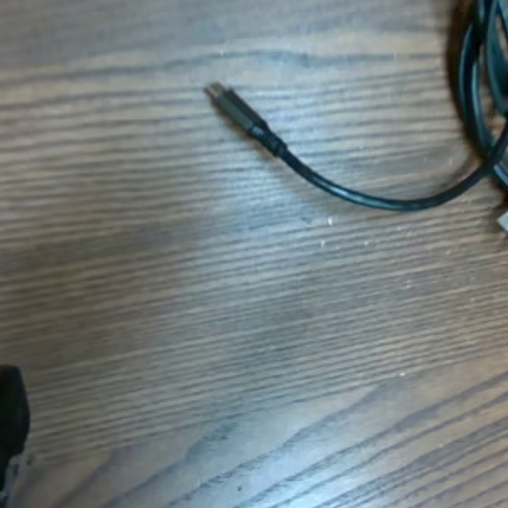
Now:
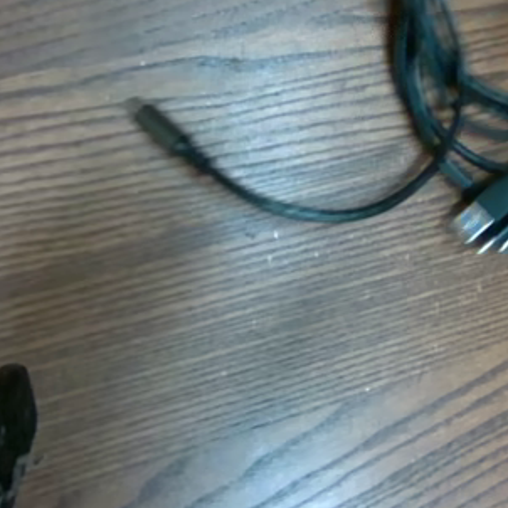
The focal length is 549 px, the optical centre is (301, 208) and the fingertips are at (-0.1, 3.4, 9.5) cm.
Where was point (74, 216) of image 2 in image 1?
[148, 188]
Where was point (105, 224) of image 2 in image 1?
[174, 198]
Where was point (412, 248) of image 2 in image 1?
[453, 244]
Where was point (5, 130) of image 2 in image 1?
[91, 104]
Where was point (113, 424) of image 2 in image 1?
[157, 389]
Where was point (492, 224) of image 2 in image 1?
out of view
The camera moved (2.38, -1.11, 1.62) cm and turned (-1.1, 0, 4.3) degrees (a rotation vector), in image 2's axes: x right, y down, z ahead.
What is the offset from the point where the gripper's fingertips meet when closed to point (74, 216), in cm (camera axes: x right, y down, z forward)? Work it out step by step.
Same point in image 1: (148, 188)
Lens distortion: small
Without the rotation = (148, 188) rotated by (1.1, 0, -4.3) degrees = (146, 189)
Shift in x = 146 − 74 = 72 px
Pixels from centre = 146 − 301 = -155 px
Depth = (focal length × move right − pixels from centre × move ahead) ÷ shift = (549 × 2.38 − (-155) × 1.62) ÷ 72 = (1306.62 − (-251.1)) ÷ 72 = 1557.72 ÷ 72 = 21.6 cm
Right of the camera = (x − centre x) × depth ÷ focal length = (74 − 301) × 21.6 ÷ 549 = -8.9 cm
Down from the camera = (y − centre y) × depth ÷ focal length = (216 − 208) × 21.6 ÷ 549 = 0.3 cm
Offset = (right, down, depth) − fingertips = (-8.9, 0.3, 21.6) − (-0.1, 3.4, 9.5) = (-8.8, -3.1, 12.1) cm
Between the fingers? no
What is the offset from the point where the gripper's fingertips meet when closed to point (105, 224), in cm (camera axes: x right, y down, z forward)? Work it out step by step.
Same point in image 1: (174, 198)
Lens distortion: small
Without the rotation = (174, 198) rotated by (1.1, 0, -4.3) degrees = (173, 197)
Shift in x = 173 − 105 = 68 px
Pixels from centre = 173 − 301 = -128 px
Depth = (focal length × move right − pixels from centre × move ahead) ÷ shift = (549 × 2.38 − (-128) × 1.62) ÷ 68 = (1306.62 − (-207.36)) ÷ 68 = 1513.98 ÷ 68 = 22.3 cm
Right of the camera = (x − centre x) × depth ÷ focal length = (105 − 301) × 22.3 ÷ 549 = -8.0 cm
Down from the camera = (y − centre y) × depth ÷ focal length = (224 − 208) × 22.3 ÷ 549 = 0.6 cm
Offset = (right, down, depth) − fingertips = (-8.0, 0.6, 22.3) − (-0.1, 3.4, 9.5) = (-7.9, -2.8, 12.8) cm
Between the fingers? no
